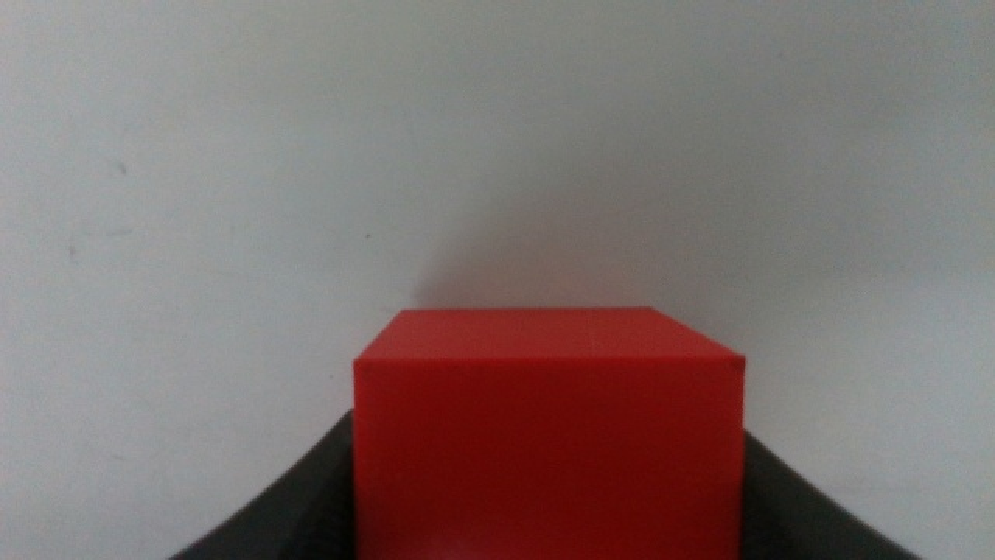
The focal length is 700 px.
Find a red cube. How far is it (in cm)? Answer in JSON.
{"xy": [548, 419], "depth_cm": 9.1}
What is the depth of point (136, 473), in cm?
14.5
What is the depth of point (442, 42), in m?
0.14
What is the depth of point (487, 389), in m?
0.09
